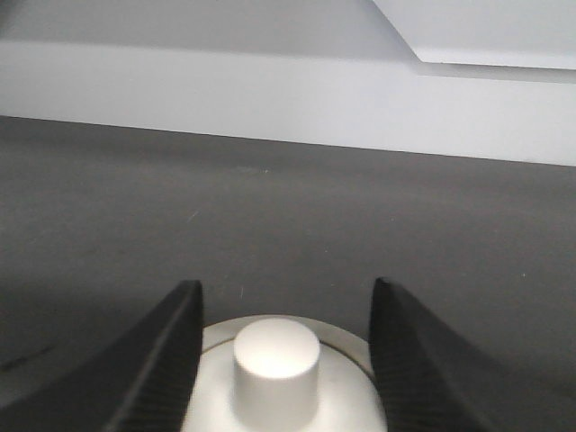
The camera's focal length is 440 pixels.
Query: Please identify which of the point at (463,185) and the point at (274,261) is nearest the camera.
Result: point at (274,261)
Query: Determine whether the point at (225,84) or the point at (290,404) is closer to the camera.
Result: point at (290,404)
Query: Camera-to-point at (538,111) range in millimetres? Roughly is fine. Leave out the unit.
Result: 612
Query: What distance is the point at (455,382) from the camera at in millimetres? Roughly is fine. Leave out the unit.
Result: 75
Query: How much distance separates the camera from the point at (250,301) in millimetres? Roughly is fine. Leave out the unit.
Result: 306
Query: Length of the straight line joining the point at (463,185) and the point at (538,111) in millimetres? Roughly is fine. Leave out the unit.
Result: 181
